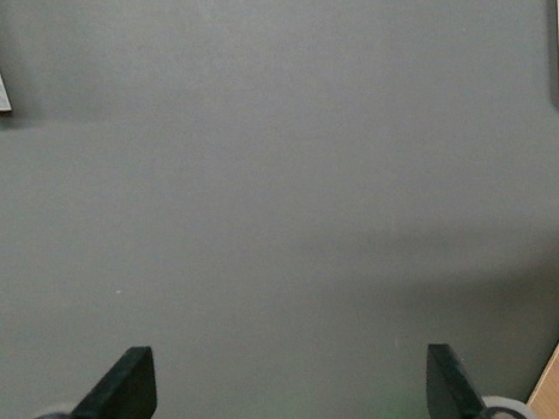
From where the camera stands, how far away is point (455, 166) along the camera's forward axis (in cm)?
57.4

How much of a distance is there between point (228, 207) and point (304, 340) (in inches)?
8.41

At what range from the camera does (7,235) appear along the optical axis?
0.662 m

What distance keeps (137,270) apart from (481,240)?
1.523ft

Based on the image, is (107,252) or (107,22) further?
(107,252)

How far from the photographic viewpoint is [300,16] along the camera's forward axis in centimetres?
55.5

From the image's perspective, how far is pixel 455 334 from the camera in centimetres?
62.6

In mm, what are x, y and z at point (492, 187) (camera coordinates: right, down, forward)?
(274, -28, 575)

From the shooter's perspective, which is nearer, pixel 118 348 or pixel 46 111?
pixel 46 111

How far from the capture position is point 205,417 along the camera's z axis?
2.286ft

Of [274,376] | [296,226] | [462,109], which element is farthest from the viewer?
[274,376]

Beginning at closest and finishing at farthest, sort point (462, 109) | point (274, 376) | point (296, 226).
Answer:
point (462, 109), point (296, 226), point (274, 376)

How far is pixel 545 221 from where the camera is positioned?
1.894 ft

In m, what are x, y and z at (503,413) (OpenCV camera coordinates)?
(0.050, 0.046, 0.100)

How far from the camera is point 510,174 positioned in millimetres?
569

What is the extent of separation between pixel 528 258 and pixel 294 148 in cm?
34.2

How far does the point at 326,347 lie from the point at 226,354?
14.3 centimetres

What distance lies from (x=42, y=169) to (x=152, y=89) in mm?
184

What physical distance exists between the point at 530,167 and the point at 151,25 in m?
0.504

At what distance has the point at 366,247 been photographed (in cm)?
61.1

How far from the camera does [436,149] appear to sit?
1.877 feet

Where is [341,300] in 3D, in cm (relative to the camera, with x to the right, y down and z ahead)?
(8.5, 12.4, 63.2)
